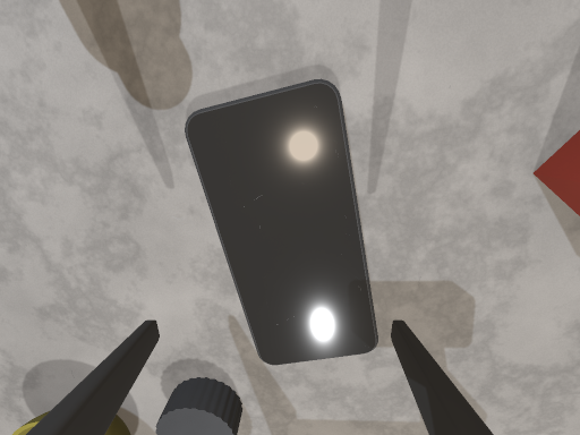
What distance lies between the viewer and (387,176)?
0.444ft

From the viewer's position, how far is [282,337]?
161mm

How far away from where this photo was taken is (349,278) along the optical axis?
14.6 cm

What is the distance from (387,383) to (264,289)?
11.0 centimetres

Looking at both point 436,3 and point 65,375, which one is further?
point 65,375

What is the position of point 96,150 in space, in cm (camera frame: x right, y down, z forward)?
(-10.1, -3.5, 13.9)

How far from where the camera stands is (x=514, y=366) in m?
0.169

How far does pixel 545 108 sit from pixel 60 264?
0.273m

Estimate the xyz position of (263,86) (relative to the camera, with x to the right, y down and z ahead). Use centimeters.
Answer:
(-1.3, -6.2, 12.6)

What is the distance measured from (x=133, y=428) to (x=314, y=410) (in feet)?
0.470

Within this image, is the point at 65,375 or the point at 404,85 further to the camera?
the point at 65,375

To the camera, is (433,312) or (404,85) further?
(433,312)

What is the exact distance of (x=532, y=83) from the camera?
11.9 centimetres

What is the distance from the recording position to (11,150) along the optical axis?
0.466ft

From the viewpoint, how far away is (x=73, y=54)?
126 mm

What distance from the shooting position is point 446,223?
142 millimetres

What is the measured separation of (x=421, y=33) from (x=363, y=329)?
15.2cm
